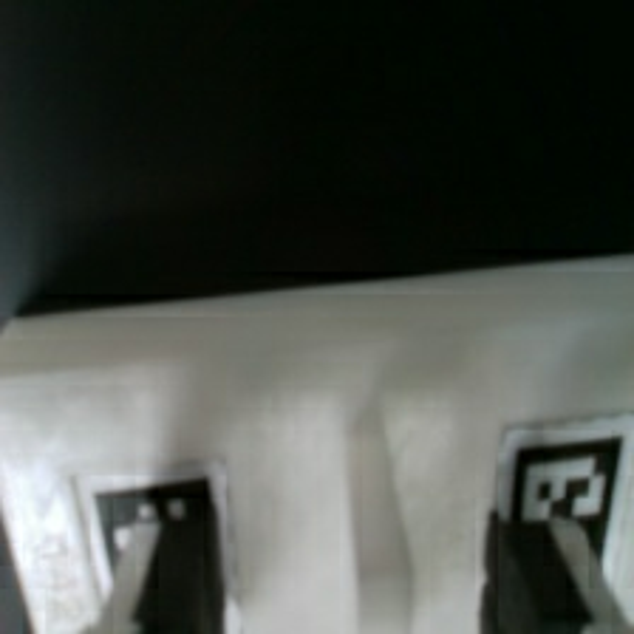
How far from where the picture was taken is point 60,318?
8.1 cm

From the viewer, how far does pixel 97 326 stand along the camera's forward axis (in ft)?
0.247

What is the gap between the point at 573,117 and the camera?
3.14 inches

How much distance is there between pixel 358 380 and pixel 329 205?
20 mm

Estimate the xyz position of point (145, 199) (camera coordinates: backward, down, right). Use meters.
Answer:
(-0.079, -0.011, -0.031)

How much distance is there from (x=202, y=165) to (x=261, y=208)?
0.011 meters

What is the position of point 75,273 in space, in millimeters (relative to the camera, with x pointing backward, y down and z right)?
(-82, -4, -45)

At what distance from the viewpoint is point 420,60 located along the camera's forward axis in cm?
7.6

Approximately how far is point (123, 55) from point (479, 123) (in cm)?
6.1

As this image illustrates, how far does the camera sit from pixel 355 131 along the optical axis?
78 millimetres

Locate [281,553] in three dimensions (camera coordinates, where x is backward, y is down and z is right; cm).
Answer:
(-8.4, 2.6, -0.7)

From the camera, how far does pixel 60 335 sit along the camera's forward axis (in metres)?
0.073

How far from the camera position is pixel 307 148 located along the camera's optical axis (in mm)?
78

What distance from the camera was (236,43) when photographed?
0.241ft

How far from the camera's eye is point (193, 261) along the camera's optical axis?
0.082m

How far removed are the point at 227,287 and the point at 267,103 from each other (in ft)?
0.068
